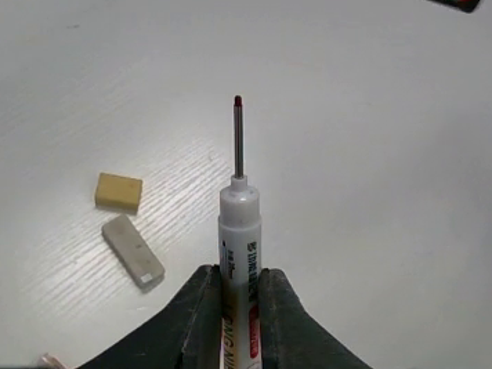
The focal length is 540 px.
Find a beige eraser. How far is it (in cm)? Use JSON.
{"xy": [118, 191], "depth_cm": 40.5}
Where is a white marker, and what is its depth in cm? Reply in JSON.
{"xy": [238, 201], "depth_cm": 13.3}
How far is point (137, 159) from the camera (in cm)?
43.1
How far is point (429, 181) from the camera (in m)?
0.49
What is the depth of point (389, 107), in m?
0.52
